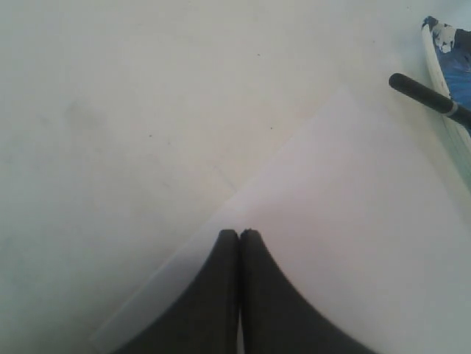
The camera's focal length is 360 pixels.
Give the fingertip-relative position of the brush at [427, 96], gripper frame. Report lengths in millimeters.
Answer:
right: 116 mm / up: 29 mm / forward: 123 mm
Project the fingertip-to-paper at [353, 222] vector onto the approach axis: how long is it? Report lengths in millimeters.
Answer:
42 mm
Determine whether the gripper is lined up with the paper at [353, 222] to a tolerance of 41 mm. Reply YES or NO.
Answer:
NO
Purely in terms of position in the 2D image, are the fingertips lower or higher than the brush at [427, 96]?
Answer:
lower
